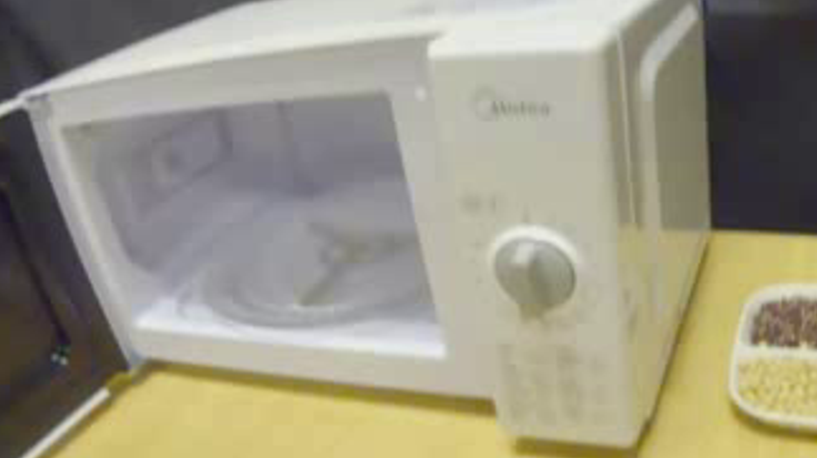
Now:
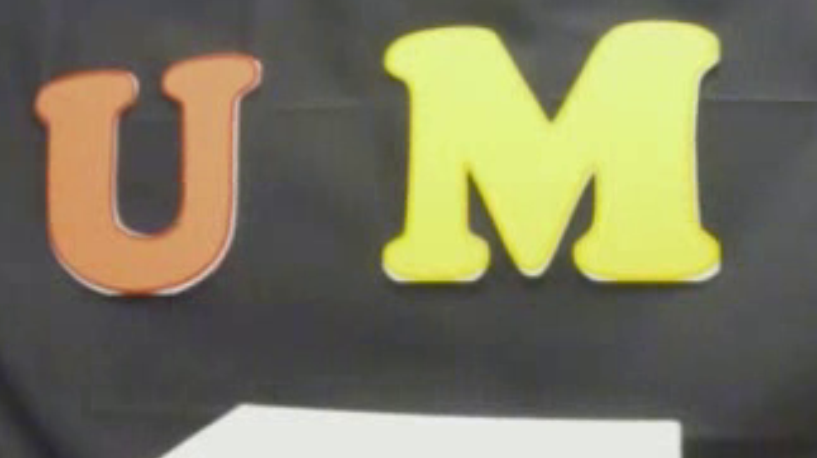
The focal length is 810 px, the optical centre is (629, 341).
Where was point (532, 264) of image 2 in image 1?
out of view
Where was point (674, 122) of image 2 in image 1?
out of view
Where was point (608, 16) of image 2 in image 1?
out of view
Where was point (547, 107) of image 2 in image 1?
out of view
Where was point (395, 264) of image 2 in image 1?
out of view
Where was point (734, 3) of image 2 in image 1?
out of view
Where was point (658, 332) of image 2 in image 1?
out of view
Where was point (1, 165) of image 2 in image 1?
out of view
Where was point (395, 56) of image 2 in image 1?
out of view
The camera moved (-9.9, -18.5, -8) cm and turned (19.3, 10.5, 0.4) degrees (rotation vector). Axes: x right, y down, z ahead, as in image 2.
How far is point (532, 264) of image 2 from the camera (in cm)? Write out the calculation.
In image 1: out of view, so can't triangulate
Depth by eye ≈ 83.6 cm
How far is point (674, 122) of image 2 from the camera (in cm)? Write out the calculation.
In image 1: out of view, so can't triangulate
Depth by eye ≈ 80.3 cm
